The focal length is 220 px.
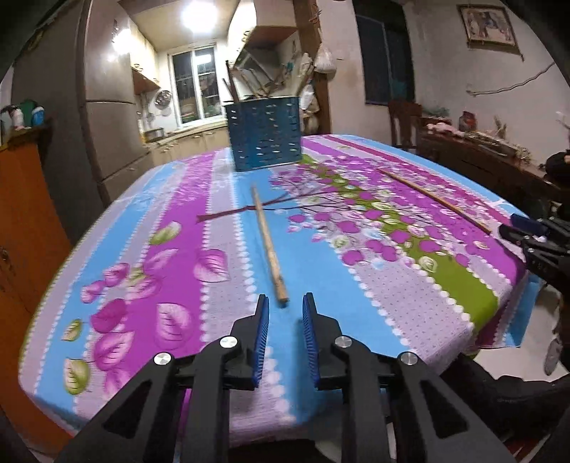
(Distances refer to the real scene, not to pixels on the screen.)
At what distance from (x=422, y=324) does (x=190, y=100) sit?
3.88 m

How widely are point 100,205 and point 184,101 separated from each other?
120.79 inches

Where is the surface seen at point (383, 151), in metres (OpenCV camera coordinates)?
(0.265, -0.243, 0.507)

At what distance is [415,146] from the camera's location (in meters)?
1.71

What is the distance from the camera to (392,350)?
0.347 feet

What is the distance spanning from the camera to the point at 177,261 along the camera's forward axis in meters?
0.20

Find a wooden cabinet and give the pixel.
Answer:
[21,214]

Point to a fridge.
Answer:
(106, 118)

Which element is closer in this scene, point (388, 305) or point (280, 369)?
point (280, 369)

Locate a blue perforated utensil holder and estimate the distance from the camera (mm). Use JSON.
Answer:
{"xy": [264, 134], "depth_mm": 385}

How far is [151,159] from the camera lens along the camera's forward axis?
4.640ft

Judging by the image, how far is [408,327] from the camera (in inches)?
4.56

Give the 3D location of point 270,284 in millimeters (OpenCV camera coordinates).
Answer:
(-10, 31, 163)

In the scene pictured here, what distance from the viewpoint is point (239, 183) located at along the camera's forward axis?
362 mm

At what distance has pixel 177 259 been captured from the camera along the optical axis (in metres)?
0.20

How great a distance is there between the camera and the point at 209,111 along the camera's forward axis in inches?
117.75

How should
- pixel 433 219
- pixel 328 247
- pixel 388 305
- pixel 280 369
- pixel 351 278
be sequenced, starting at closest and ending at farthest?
pixel 280 369
pixel 388 305
pixel 351 278
pixel 328 247
pixel 433 219

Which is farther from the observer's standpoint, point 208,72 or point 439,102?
point 208,72

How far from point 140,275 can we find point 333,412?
0.659 feet

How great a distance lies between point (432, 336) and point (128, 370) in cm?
20.1
